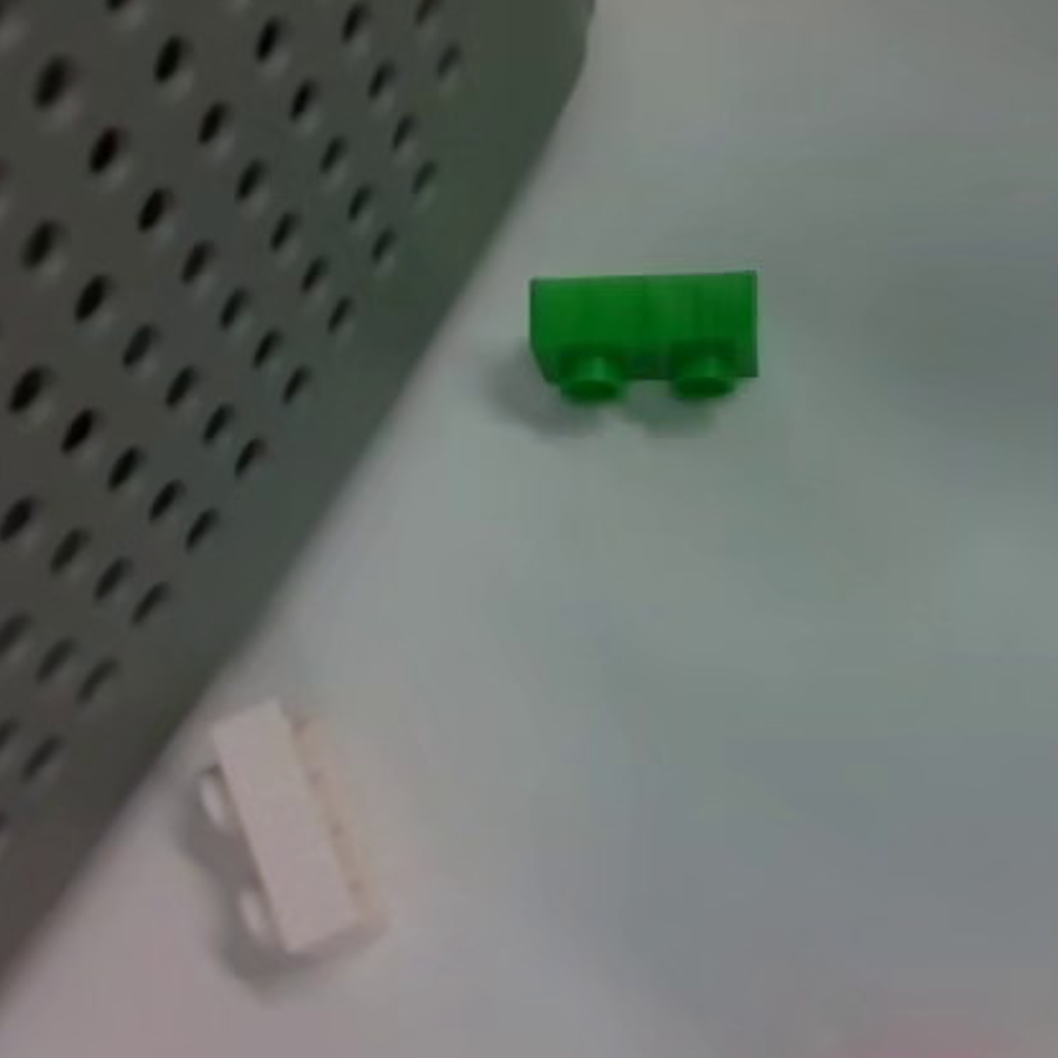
**The green block near [608, 332]: how wide?
A. 1.3 inches
B. 0.6 inches**
B.

**Next: overall length of the green block near [608, 332].
A. 1.2 inches
B. 0.4 inches
C. 0.7 inches**
A.

**The white block near [274, 766]: how wide, in inches?**
0.5 inches

**Could you tell me how long the white block near [274, 766] is in the real world?
A. 0.6 inches
B. 2.5 inches
C. 4.9 inches
D. 1.3 inches**
D.

